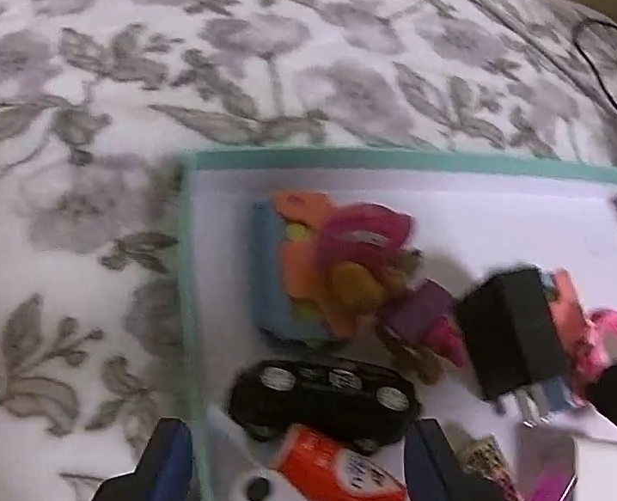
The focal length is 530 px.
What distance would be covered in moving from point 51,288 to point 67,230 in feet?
0.098

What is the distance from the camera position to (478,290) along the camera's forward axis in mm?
224

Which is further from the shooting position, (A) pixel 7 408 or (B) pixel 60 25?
(B) pixel 60 25

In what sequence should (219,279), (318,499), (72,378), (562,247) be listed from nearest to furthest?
1. (318,499)
2. (72,378)
3. (219,279)
4. (562,247)

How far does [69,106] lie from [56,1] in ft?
0.362

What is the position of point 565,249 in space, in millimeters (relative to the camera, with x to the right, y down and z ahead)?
(153, -3, 288)

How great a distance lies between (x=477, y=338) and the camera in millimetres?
228

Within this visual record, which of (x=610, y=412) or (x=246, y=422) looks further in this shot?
(x=246, y=422)

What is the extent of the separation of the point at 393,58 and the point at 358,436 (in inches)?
9.86

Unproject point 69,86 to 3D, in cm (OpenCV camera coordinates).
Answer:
(-13.5, -9.6, 27.0)

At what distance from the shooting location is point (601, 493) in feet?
0.624

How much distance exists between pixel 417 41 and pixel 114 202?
24.0 cm

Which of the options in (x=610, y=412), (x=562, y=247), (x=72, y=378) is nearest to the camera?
(x=610, y=412)

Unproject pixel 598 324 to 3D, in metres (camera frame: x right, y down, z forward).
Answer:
(0.140, 0.033, 0.225)

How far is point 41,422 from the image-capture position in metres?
0.186

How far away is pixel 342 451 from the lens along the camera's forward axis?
18.7cm

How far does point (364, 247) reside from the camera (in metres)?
0.188

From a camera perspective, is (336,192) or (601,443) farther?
(336,192)

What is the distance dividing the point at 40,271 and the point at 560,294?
25.0 centimetres

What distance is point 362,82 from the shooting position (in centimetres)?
31.6

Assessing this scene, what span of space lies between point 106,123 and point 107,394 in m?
0.135

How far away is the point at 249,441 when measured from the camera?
0.200m

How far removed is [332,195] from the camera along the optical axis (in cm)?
26.6
